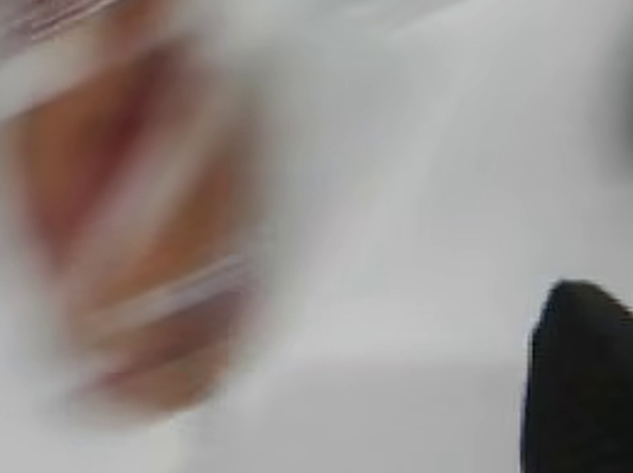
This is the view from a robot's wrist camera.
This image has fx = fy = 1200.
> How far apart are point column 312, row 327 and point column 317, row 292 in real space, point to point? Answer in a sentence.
Point column 312, row 327 and point column 317, row 292 sit about 0.007 m from each other.
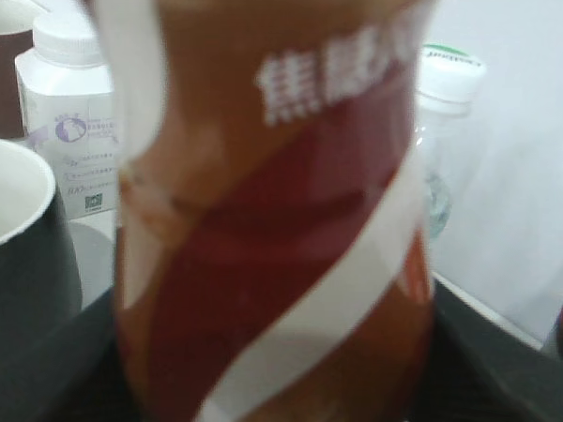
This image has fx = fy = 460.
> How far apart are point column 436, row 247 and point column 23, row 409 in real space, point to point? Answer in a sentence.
Point column 436, row 247 and point column 23, row 409 sit about 0.296 m from each other.
